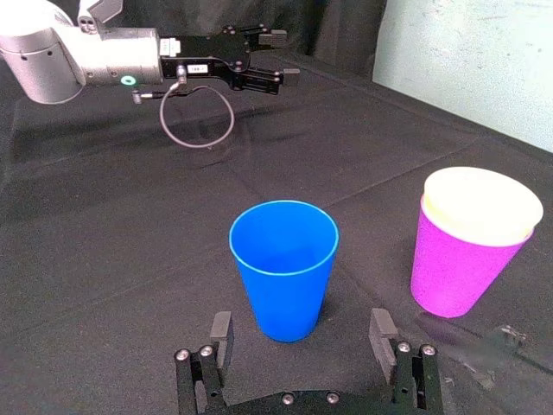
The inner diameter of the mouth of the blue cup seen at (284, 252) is 6.0 centimeters.
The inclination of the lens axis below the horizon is 38°.
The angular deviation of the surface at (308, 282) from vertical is 8°.
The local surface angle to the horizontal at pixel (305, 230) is 85°.
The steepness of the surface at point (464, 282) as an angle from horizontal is 82°.
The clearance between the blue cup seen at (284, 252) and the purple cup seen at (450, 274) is 5.6 centimeters.
